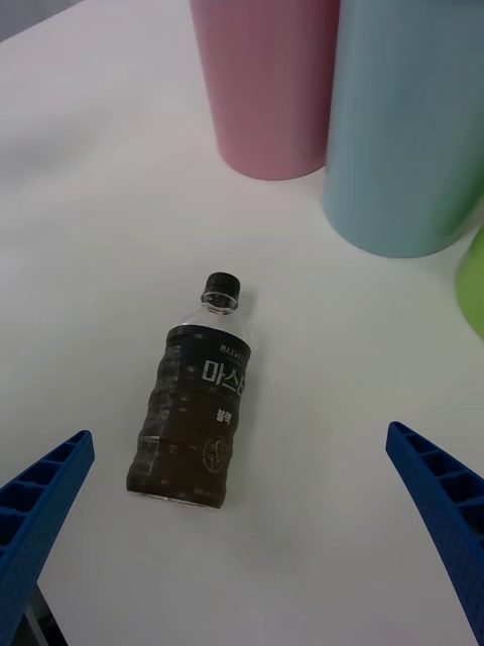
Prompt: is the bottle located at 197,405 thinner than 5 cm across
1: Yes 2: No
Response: 2: No

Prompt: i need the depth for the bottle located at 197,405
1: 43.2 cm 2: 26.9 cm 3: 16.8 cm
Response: 2: 26.9 cm

